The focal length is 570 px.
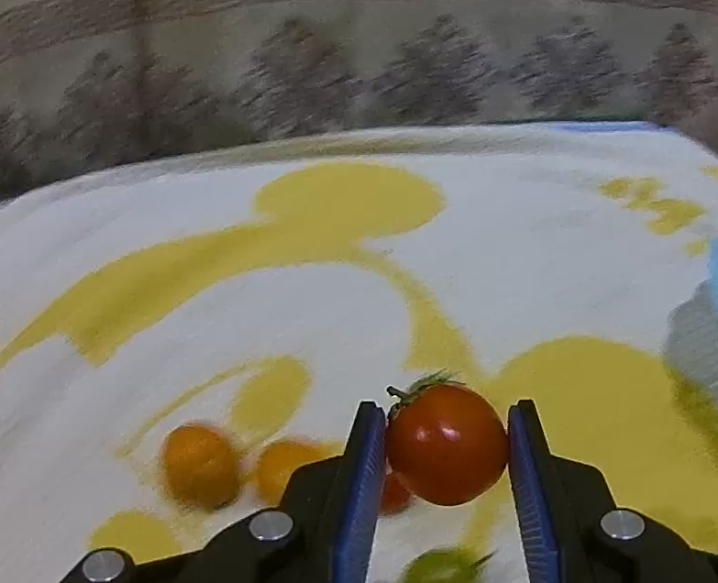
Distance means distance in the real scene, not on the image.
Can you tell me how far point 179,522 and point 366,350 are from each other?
14.5 cm

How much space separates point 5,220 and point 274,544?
0.501 meters

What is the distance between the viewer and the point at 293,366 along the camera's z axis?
1.043 ft

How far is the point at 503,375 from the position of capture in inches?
11.92

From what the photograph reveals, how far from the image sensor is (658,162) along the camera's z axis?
464mm

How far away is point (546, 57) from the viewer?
1.877 ft

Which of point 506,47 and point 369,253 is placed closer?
point 369,253

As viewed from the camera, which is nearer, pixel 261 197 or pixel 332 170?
pixel 261 197

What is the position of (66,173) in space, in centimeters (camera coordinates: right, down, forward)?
(-33.4, -12.7, 56.5)

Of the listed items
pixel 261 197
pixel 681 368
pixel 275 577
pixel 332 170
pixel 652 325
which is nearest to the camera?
pixel 275 577

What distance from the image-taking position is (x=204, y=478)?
23.7 cm

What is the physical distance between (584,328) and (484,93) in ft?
1.202

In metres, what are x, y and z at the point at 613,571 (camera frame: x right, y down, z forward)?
(0.034, 0.040, 0.065)

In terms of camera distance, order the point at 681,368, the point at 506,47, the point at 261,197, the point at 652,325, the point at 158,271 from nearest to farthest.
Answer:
the point at 681,368 → the point at 652,325 → the point at 158,271 → the point at 261,197 → the point at 506,47

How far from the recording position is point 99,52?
496mm

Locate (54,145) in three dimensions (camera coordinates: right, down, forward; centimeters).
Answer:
(-34.0, -15.4, 54.0)

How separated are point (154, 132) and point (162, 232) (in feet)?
0.634

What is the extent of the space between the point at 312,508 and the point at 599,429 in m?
0.226

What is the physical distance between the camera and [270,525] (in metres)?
0.078

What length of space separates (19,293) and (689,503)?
44.7 centimetres

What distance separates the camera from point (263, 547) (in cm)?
7.3

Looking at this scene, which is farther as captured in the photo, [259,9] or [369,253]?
[259,9]

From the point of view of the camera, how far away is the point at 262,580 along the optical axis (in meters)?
0.069
